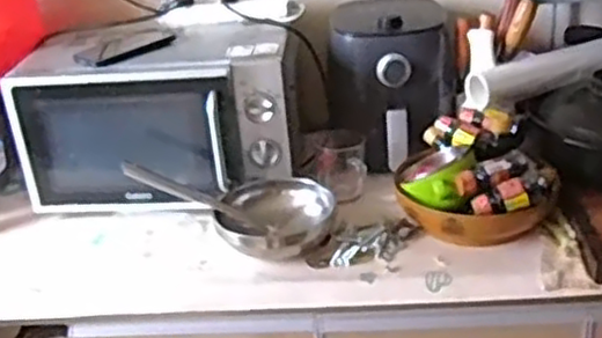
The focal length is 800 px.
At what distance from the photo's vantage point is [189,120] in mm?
1266

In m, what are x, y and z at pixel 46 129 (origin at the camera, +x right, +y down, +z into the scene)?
(-0.404, -0.063, 1.282)

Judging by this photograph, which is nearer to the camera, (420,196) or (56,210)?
(420,196)

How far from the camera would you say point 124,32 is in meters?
1.38

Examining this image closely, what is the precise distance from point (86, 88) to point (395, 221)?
20.23 inches

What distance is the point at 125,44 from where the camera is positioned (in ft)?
4.36

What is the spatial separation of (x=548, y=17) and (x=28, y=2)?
896 mm

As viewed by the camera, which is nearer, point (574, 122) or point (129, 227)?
point (574, 122)

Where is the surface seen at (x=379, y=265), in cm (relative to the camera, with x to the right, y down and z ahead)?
(11.1, 13.7, 113.4)

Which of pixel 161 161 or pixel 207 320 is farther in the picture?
pixel 161 161

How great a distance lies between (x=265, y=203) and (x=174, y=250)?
15.9 cm

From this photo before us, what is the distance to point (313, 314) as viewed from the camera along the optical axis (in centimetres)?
112.5

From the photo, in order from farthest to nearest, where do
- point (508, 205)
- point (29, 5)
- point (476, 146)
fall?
point (29, 5), point (476, 146), point (508, 205)

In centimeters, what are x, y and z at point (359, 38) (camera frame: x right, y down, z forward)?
(9.5, -21.0, 130.4)

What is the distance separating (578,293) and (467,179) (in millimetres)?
212

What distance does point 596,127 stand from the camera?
114.8cm

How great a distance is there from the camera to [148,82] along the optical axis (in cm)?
122.1

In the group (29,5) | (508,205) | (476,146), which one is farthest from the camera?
(29,5)

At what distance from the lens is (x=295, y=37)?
1332 mm

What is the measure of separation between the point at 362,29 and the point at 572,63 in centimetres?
34.1

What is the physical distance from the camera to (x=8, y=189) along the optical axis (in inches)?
55.43

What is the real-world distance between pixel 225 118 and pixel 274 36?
7.05 inches

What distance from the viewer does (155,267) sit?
1.21 m
